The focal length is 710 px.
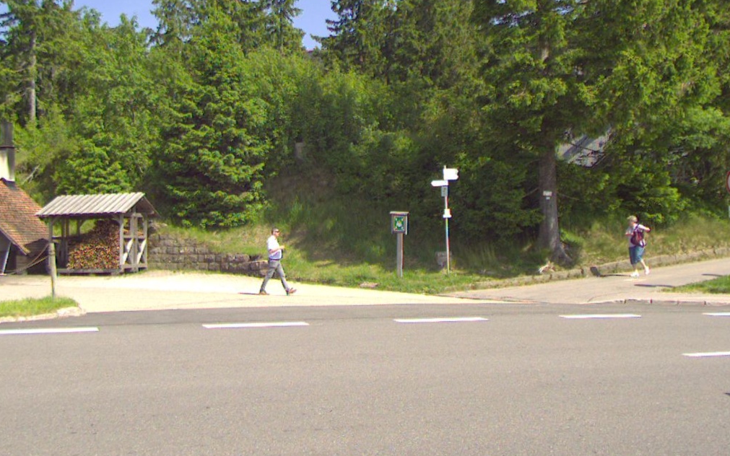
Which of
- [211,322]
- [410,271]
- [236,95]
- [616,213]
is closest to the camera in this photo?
[211,322]

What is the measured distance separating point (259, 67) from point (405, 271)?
1352cm

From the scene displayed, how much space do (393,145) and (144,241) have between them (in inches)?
420

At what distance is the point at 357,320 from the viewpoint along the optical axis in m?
10.2

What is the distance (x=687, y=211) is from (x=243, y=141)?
16572 mm

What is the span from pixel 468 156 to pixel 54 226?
1666cm

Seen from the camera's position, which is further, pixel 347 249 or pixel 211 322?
pixel 347 249

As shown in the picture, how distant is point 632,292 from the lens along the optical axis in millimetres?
16723

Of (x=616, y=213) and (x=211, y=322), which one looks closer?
(x=211, y=322)

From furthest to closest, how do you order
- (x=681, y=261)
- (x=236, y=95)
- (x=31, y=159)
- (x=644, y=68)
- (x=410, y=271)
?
(x=31, y=159) > (x=236, y=95) > (x=681, y=261) > (x=410, y=271) > (x=644, y=68)

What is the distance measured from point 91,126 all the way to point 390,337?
23.9 meters

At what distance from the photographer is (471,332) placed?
9.36 meters

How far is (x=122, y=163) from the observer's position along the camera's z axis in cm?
2985

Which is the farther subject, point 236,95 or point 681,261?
point 236,95

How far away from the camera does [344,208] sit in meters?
26.6

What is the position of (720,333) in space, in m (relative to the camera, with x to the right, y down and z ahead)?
(4.56, 1.31, 9.94)

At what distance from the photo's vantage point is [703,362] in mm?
7865

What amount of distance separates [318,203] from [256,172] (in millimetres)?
3329

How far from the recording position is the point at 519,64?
21.5 meters

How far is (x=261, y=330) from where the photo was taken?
8975 millimetres

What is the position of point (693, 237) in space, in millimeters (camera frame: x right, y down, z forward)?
(10830, 271, 25391)

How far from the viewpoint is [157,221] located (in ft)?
89.3

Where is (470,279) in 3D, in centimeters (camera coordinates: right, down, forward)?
(295, 141, 2094)
